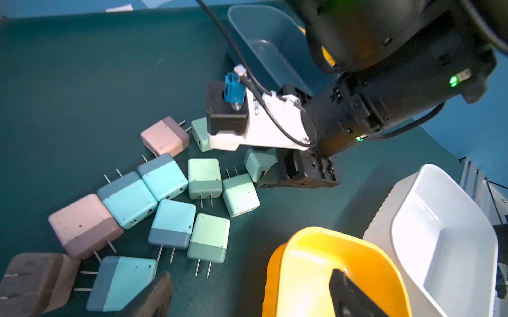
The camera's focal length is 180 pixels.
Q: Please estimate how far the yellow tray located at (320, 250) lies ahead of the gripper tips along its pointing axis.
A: 103 mm
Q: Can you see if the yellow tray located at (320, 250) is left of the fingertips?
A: nope
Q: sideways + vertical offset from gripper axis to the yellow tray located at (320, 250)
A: right 92 mm, down 109 mm
